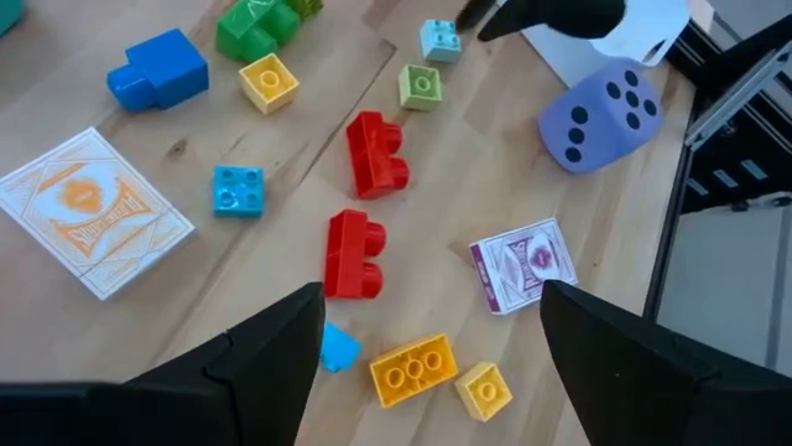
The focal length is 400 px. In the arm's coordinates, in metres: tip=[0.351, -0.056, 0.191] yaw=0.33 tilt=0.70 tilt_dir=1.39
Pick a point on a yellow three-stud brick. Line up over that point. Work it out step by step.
Yellow three-stud brick: at (415, 369)
Spot straight below the gripper: (306, 317)
Error right in the picture ≈ 0.079 m
Error up in the picture ≈ -0.038 m
Picture right, in the arm's axes = (cos(yaw), sin(yaw)) = (cos(0.33), sin(0.33)) = (0.946, 0.324)
Picture up, in the arm's axes = (-sin(yaw), cos(yaw)) = (-0.324, 0.946)
Move = error right · picture right + error up · picture up = 0.079 · (0.946, 0.324) + (-0.038) · (-0.324, 0.946) = (0.087, -0.010) m
Target = tip + move = (0.351, -0.056) + (0.087, -0.010) = (0.438, -0.066) m
Distance to move = √(0.087² + (-0.010)²) = 0.088 m
Lined up before moving (within 0.02 m)? 0.088 ≥ 0.02, so no
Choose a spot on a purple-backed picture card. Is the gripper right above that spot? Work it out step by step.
Purple-backed picture card: at (524, 263)
Spot straight below the gripper: (306, 317)
Error right in the picture ≈ 0.185 m
Error up in the picture ≈ 0.049 m
Picture right, in the arm's axes = (cos(yaw), sin(yaw)) = (cos(0.33), sin(0.33)) = (0.946, 0.324)
Picture up, in the arm's axes = (-sin(yaw), cos(yaw)) = (-0.324, 0.946)
Move = error right · picture right + error up · picture up = 0.185 · (0.946, 0.324) + 0.049 · (-0.324, 0.946) = (0.159, 0.106) m
Target = tip + move = (0.351, -0.056) + (0.159, 0.106) = (0.510, 0.050) m
Distance to move = √(0.159² + 0.106²) = 0.191 m
Lined up (within 0.02 m)? 0.191 ≥ 0.02, so no
